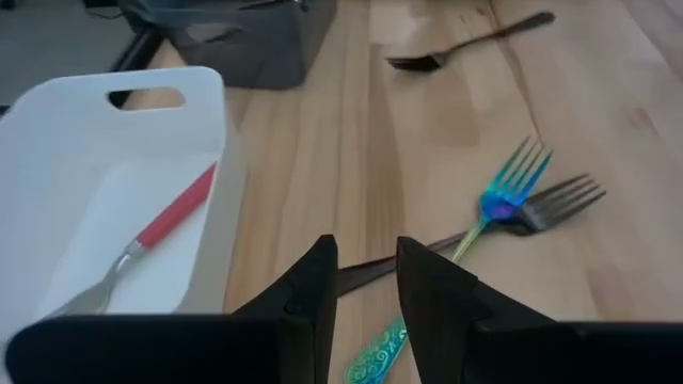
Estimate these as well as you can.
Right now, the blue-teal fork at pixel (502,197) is 16 cm from the gripper tips.
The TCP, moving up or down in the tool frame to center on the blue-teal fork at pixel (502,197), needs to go 3 cm down.
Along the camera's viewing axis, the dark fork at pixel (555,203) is 24 cm out.
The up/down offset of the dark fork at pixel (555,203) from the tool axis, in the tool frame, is 3 cm down.
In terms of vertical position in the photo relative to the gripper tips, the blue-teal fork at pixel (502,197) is further up.
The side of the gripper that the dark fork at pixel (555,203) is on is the right.
